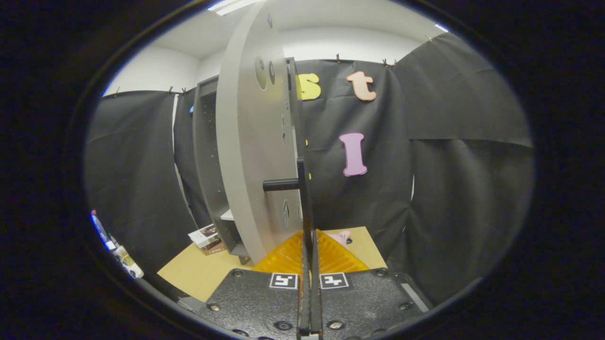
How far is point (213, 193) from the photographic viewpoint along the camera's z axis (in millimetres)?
533

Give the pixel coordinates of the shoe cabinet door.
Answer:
(250,156)

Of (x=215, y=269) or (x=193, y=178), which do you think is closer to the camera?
(x=215, y=269)

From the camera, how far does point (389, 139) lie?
3.004 ft

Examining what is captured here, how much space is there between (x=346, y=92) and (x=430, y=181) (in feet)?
2.942

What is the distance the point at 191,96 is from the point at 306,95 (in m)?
1.066

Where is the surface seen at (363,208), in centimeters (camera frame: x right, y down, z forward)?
(39.6, 29.5, 98.5)

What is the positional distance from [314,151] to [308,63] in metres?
0.823

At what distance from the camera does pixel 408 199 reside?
3.070ft

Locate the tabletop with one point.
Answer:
[198, 271]

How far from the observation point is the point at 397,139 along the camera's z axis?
2.977 ft

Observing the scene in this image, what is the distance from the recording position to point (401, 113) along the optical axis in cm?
88.2

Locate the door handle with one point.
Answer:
[302, 198]

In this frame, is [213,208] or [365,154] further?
[365,154]

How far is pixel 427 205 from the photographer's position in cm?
75.8

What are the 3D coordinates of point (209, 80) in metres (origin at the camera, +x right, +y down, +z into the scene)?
(-0.406, -0.436, 0.408)

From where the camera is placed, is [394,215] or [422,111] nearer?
[422,111]

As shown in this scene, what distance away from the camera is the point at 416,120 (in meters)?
0.775

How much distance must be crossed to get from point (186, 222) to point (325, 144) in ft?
4.341

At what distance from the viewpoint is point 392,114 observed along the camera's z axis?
0.895 metres
